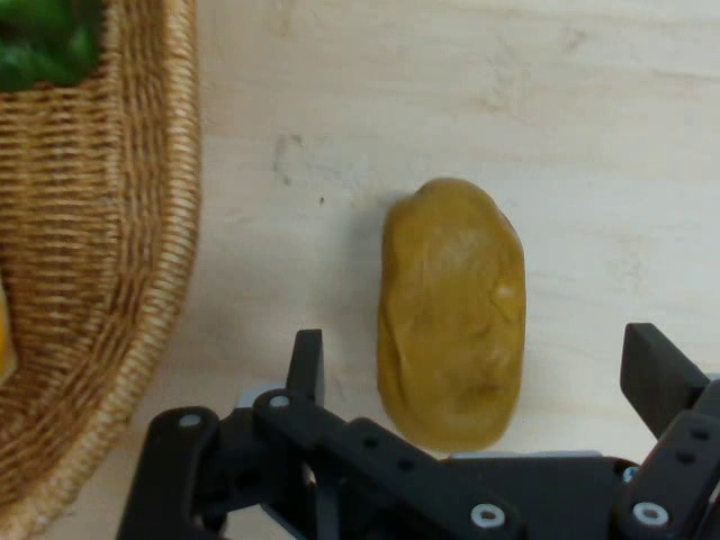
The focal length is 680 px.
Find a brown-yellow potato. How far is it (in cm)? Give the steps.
Pixel: (452, 312)
Edge pixels: (445, 451), (457, 179)
Apparent size = √((457 − 445)² + (451 − 179)²) = 272 px
Actual size ≈ 9.2 cm
Distance from the camera = focal length × actual size ÷ apparent size = 680 × 9.2 ÷ 272 = 23.0 cm
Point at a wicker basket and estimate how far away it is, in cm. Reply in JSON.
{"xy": [113, 259], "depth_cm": 26.4}
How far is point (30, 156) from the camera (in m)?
0.273
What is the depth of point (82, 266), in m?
0.264
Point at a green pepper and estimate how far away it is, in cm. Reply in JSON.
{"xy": [45, 39], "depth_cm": 24.4}
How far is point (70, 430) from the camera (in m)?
0.245
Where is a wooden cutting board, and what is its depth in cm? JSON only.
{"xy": [608, 124], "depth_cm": 28.3}
